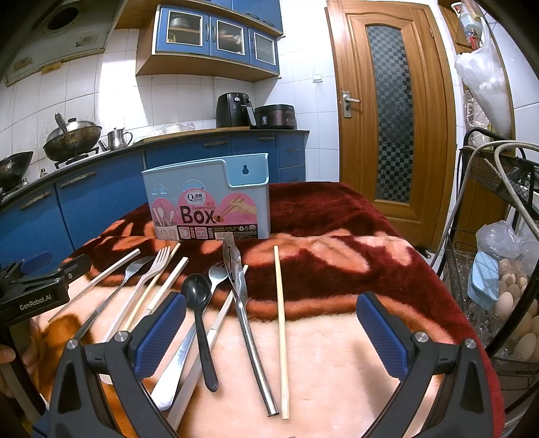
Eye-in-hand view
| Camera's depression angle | 22 degrees |
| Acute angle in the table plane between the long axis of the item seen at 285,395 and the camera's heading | 2 degrees |
